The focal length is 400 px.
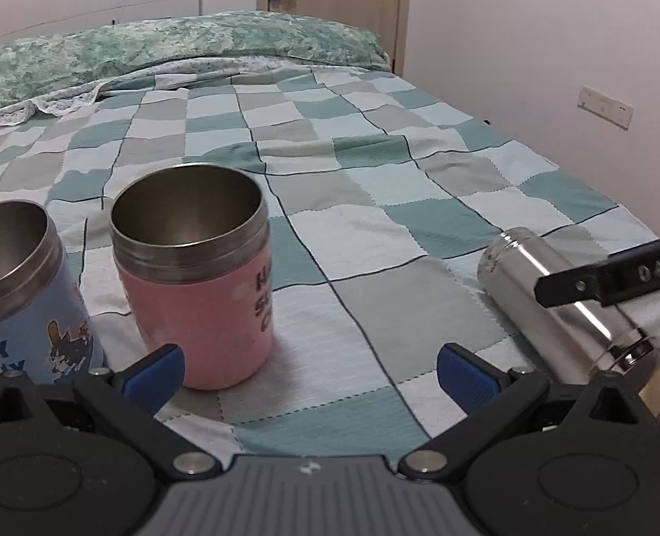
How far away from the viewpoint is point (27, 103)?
0.62 meters

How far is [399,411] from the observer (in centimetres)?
21.1

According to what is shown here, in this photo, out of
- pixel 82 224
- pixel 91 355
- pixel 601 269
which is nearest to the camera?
pixel 601 269

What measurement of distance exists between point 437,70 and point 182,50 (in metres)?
1.62

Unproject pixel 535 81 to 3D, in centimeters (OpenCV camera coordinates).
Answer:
(87.6, -77.1, 137.6)

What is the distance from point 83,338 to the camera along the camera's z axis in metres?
0.18

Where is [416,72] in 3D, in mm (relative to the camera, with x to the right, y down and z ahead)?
(527, -1159, 2129)

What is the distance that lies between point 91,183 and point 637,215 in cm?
153.3

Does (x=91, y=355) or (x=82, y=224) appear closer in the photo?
(x=91, y=355)

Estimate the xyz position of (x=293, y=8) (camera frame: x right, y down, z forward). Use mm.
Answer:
(-184, -1366, 1769)

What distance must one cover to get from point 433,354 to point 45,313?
0.729 feet

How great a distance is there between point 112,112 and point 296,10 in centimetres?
159.4

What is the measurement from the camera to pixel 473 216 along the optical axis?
0.39 m

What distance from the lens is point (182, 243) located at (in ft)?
0.72

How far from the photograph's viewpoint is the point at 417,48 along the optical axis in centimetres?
203.9

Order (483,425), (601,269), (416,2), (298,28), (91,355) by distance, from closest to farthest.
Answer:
(483,425) → (601,269) → (91,355) → (298,28) → (416,2)

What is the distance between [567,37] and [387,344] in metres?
1.57

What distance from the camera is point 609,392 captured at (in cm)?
7.7

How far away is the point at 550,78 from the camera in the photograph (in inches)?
51.08

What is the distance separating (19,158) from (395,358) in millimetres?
615

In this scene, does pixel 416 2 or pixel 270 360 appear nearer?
pixel 270 360

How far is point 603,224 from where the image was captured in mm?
369

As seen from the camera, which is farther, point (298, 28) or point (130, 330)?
point (298, 28)
